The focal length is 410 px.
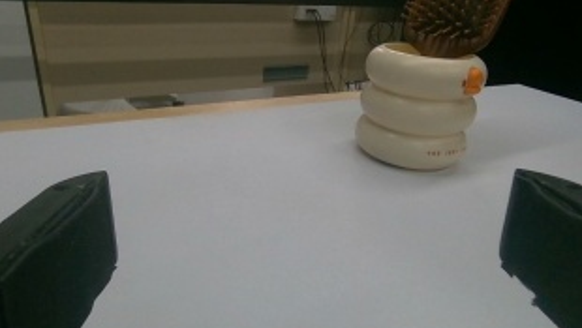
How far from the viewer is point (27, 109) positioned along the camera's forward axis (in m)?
1.229

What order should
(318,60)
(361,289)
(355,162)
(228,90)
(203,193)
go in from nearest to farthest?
(361,289) → (203,193) → (355,162) → (228,90) → (318,60)

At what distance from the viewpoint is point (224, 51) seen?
1.513 meters

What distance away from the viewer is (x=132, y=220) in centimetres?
26.1

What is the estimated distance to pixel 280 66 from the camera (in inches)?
65.50

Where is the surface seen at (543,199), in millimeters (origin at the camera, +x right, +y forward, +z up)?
(48, 81, -7)

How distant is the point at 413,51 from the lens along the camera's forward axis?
0.382 metres

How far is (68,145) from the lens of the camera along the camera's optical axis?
0.350m

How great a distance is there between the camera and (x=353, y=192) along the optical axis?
0.324 meters

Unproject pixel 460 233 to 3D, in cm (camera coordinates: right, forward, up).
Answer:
(11.5, 28.6, -4.7)

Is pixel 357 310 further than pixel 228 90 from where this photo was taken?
No

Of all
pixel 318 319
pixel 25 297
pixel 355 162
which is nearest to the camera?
pixel 25 297

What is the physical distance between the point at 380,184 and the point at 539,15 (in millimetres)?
969

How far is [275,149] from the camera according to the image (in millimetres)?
386

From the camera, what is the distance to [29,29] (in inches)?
45.18

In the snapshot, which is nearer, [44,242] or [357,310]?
[44,242]

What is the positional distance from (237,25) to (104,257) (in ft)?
4.983

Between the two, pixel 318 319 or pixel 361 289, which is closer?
pixel 318 319

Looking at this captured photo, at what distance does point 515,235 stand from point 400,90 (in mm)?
271

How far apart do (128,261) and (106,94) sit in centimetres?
130.0

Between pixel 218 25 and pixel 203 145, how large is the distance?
3.931ft

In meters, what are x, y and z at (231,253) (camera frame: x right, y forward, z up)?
(-0.035, 0.241, -0.054)

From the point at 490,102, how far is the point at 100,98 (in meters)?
1.220
